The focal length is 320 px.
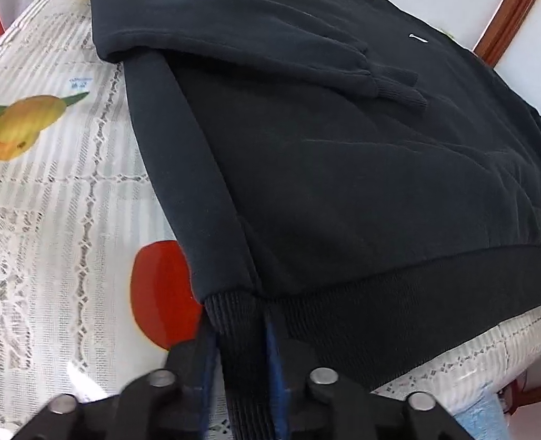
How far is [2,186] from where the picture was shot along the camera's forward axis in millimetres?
126

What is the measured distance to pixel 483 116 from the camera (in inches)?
13.19

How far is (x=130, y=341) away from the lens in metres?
0.11

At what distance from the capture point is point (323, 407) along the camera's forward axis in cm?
6.8

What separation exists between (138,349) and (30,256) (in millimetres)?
65

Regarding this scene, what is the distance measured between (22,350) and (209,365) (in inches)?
3.29

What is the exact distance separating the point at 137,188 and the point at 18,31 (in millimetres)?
249

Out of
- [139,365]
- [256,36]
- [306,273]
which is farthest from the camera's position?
[256,36]

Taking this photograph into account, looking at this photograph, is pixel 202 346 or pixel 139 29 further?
pixel 139 29

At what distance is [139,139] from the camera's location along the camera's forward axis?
5.88 inches

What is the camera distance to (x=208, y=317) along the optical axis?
4.18 inches

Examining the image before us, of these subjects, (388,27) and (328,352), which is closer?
(328,352)

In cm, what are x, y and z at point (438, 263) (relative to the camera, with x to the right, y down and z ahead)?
(9.4, 2.3, 16.2)

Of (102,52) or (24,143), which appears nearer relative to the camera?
(24,143)

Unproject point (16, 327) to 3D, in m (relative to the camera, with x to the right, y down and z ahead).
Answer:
(-0.103, 0.044, 0.097)

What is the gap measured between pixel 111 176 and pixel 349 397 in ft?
0.47

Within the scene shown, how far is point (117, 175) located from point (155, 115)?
0.120 ft

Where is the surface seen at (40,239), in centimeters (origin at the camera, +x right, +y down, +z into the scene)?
(-10.4, 0.8, 12.0)

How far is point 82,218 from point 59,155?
4.6 centimetres

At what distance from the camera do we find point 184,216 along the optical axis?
0.12 metres

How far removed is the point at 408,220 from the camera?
0.17 meters

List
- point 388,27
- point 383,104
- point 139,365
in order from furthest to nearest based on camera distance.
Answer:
point 388,27 > point 383,104 > point 139,365

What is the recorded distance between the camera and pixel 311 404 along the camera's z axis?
0.228ft
